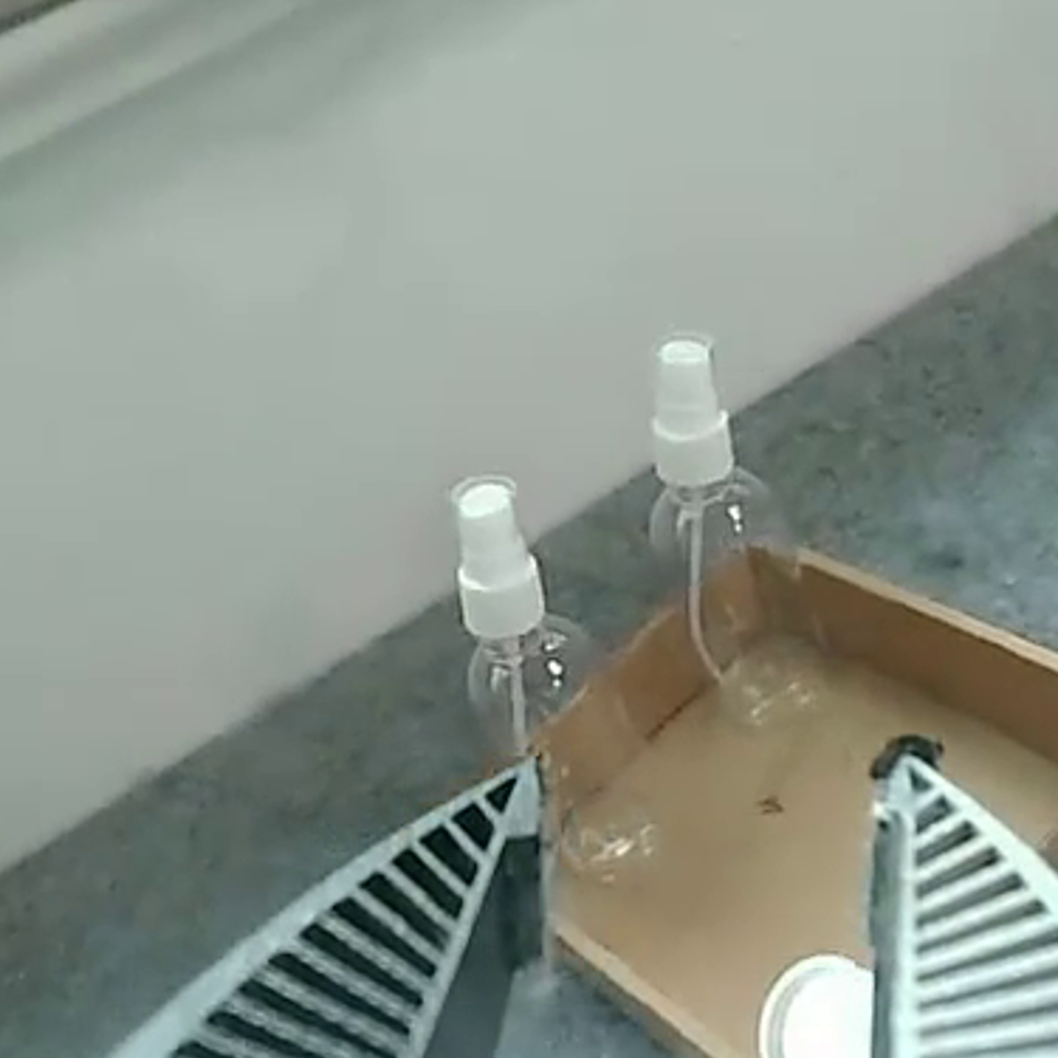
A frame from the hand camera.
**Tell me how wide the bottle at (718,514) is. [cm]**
It measures about 4.2 cm.

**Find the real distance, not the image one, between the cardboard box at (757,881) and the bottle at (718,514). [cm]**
That's roughly 11.4 cm.

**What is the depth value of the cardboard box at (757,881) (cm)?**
Close to 39.4 cm.

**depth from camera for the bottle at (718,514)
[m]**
The bottle at (718,514) sits about 0.386 m away.

